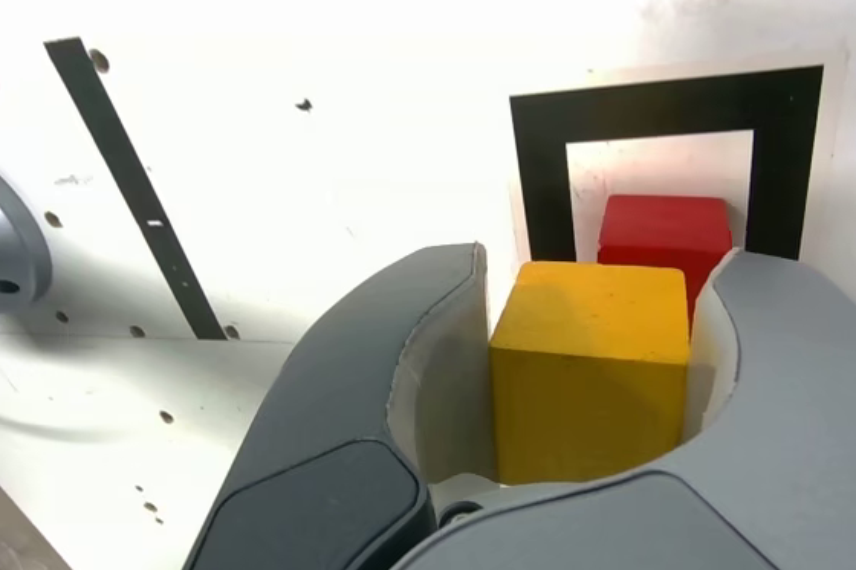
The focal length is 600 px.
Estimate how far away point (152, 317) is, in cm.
31.8
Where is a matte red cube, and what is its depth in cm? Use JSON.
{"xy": [659, 231], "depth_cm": 18.8}
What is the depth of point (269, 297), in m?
0.287
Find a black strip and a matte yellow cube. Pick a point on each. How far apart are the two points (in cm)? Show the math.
Black strip: at (68, 52), depth ≈ 24.1 cm
Matte yellow cube: at (618, 395), depth ≈ 11.5 cm
Offset in the image plane ≈ 22.9 cm
Depth offset = 24.1 − 11.5 = 12.6 cm
Straight-line distance = √(offset in the image plane² + depth offset²) = √(22.9² + 12.6²) = 26.1 cm
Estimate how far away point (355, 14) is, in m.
0.204
